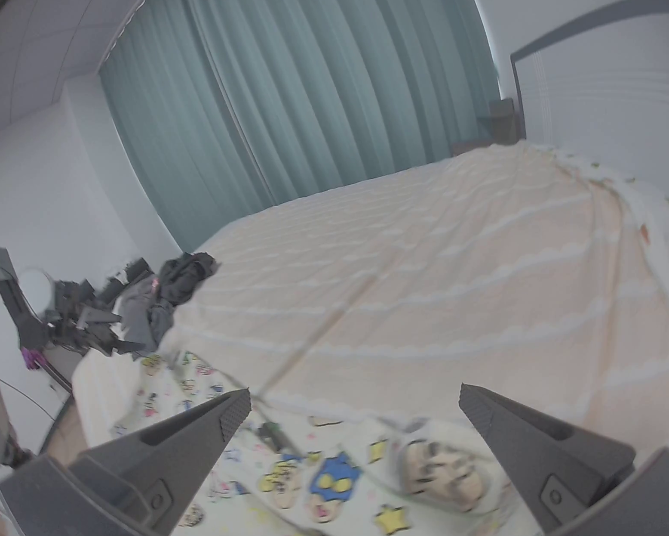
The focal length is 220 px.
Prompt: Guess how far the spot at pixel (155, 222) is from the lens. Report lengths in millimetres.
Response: Approximately 2188 millimetres.

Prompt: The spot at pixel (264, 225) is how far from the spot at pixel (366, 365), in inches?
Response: About 38.0 inches.

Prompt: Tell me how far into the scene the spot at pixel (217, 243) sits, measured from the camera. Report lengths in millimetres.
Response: Maybe 1192 millimetres.

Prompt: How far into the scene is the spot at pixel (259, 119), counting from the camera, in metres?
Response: Roughly 1.379 metres from the viewpoint.

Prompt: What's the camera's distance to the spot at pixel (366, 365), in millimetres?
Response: The camera is 235 millimetres from the spot at pixel (366, 365).

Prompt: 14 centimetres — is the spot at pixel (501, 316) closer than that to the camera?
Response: No.

